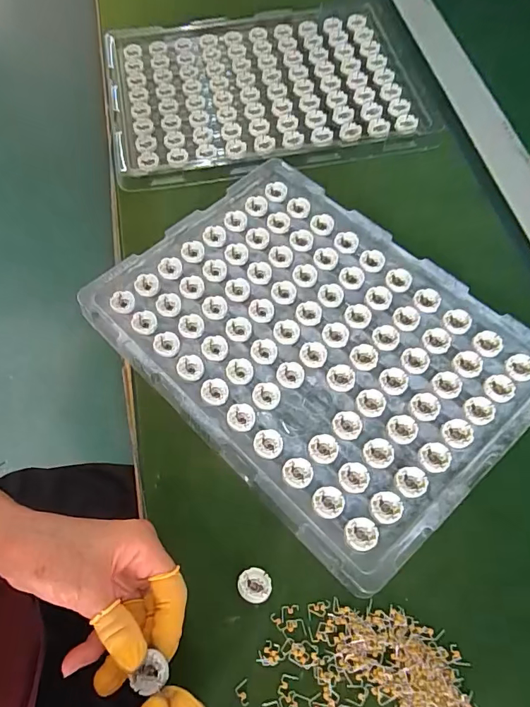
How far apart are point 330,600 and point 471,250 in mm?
363

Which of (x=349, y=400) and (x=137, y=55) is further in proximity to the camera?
(x=137, y=55)

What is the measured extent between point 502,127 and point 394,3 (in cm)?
25.4

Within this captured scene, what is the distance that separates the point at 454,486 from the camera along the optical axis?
315 mm

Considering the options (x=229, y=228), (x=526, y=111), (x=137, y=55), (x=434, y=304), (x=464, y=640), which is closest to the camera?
(x=464, y=640)

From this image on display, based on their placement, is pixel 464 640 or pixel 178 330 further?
pixel 178 330

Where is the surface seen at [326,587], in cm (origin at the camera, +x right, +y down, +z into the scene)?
(4.3, 16.6, 29.0)

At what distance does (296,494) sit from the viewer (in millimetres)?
314

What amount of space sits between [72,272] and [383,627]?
5.010 feet

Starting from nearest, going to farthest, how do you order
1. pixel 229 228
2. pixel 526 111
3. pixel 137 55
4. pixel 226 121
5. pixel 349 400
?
pixel 349 400 → pixel 229 228 → pixel 226 121 → pixel 137 55 → pixel 526 111

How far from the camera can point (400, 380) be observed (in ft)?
1.208

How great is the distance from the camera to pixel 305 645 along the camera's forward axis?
26.9 centimetres

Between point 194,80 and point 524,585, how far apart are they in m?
0.609

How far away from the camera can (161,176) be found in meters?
0.487

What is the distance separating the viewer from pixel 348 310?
40.2 cm

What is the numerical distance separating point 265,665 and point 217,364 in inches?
8.98

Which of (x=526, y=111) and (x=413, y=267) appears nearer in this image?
(x=413, y=267)

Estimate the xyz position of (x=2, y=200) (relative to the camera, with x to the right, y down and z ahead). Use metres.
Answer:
(-0.966, -0.546, 1.636)

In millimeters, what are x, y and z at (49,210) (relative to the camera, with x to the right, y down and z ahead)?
(-792, -503, 1635)

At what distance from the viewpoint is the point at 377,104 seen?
1.791 ft

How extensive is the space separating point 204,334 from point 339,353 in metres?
0.117

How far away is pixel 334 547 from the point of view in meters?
0.290

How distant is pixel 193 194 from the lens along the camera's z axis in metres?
0.484
